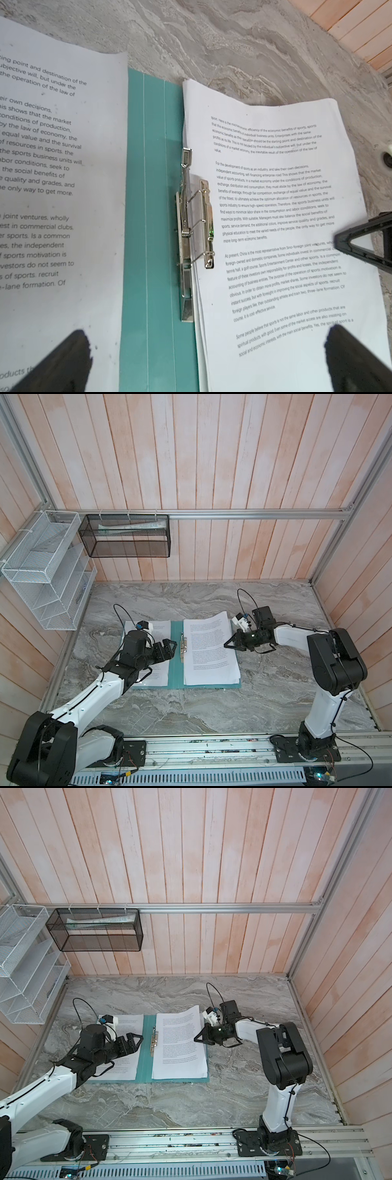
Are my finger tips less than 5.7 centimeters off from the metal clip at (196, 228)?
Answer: No
